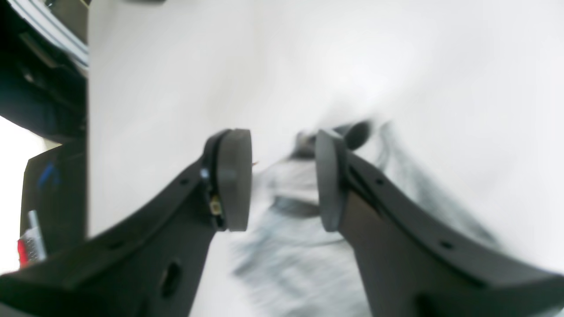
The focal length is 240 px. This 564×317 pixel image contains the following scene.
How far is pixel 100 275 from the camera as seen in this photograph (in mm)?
47

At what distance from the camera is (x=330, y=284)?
215 mm

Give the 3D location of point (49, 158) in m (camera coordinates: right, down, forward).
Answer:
(-0.651, 0.000, 0.667)

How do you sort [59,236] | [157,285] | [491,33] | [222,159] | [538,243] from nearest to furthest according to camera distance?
[157,285]
[222,159]
[538,243]
[491,33]
[59,236]

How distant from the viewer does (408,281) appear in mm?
60

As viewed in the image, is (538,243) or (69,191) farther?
(69,191)

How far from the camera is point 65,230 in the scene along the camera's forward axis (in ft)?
1.895

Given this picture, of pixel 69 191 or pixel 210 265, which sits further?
pixel 69 191

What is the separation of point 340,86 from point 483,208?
0.184m

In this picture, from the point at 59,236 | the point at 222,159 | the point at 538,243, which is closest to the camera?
the point at 222,159

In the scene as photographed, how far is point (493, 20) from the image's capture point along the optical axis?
28.2 centimetres

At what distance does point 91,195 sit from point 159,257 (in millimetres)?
295

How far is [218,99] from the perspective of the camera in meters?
0.304

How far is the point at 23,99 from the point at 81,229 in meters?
0.408

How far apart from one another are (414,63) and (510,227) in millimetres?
190

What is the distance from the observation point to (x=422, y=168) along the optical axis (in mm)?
237

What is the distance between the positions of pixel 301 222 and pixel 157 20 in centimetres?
37.6

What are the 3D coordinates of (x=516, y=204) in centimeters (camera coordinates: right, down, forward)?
(21.0, 4.1, 21.4)

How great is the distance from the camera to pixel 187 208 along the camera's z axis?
0.076m

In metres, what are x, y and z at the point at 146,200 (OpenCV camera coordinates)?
(-0.154, 0.047, 0.271)

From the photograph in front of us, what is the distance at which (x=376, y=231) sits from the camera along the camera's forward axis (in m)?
0.072

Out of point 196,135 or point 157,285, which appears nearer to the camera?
point 157,285

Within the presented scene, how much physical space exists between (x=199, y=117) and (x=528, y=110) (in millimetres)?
356
